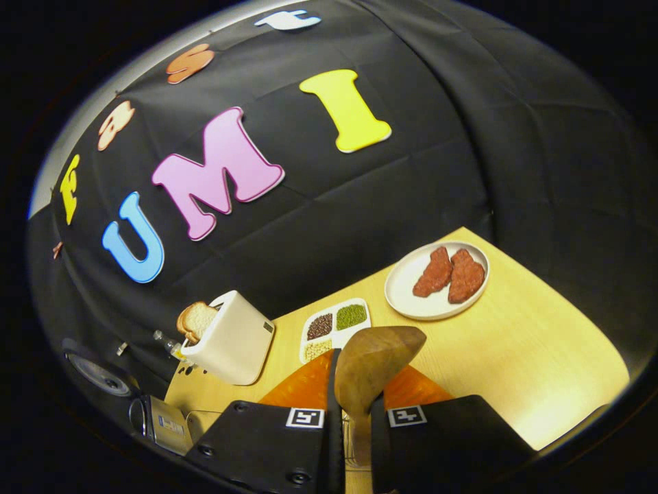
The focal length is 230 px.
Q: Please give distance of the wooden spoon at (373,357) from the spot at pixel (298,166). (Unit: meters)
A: 0.586 m
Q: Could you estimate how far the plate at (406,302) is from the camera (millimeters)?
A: 375 mm
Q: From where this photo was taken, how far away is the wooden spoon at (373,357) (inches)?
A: 2.8 in
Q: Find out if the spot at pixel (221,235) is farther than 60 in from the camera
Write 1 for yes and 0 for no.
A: 0
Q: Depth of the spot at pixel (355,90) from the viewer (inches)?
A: 19.4 in
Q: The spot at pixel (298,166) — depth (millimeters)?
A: 566 mm
